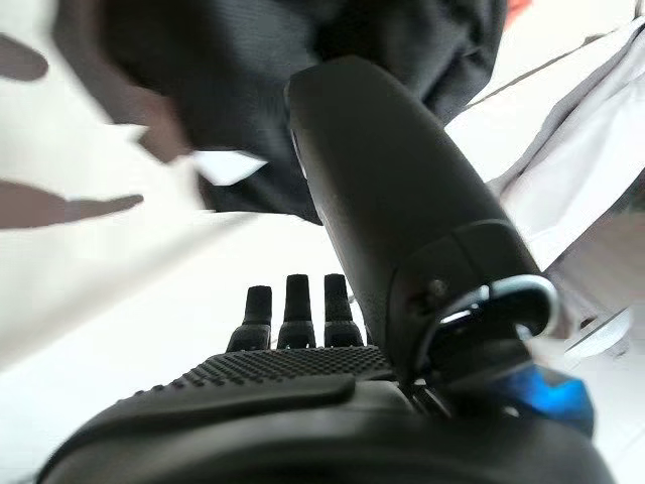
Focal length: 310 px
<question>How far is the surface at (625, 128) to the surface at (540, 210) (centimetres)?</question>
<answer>Approximately 17.0 cm</answer>
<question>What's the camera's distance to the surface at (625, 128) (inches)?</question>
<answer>Approximately 19.1 in</answer>
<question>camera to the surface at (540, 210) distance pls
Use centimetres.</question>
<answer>Approximately 55.6 cm</answer>
